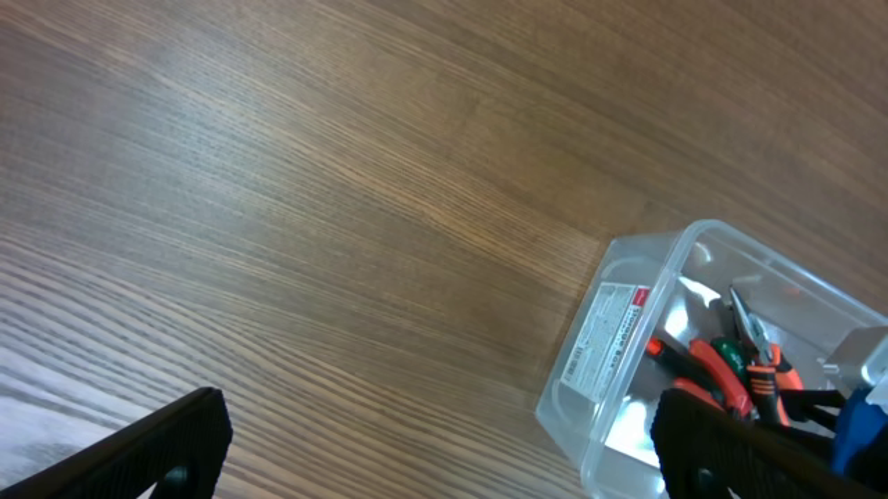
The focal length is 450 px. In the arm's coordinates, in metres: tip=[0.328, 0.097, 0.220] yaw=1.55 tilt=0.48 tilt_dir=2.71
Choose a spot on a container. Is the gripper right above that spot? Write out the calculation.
Container: at (668, 275)
Spot straight below the gripper: (375, 291)
Gap right in the picture ≈ 0.167 m
Gap up in the picture ≈ 0.018 m
Picture right, in the arm's axes = (cos(yaw), sin(yaw)) = (cos(1.55), sin(1.55)) = (0.021, 1.000)
Picture up, in the arm's axes = (-sin(yaw), cos(yaw)) = (-1.000, 0.021)
Move = gap right * picture right + gap up * picture up = 0.167 * (0.021, 1.000) + 0.018 * (-1.000, 0.021) = (-0.014, 0.167) m
Target = tip + move = (0.328, 0.097) + (-0.014, 0.167) = (0.314, 0.264) m
Distance to move = sqrt((-0.014)^2 + 0.167^2) = 0.168 m
Lined up (within 0.02 m)? 0.168 >= 0.02, so no
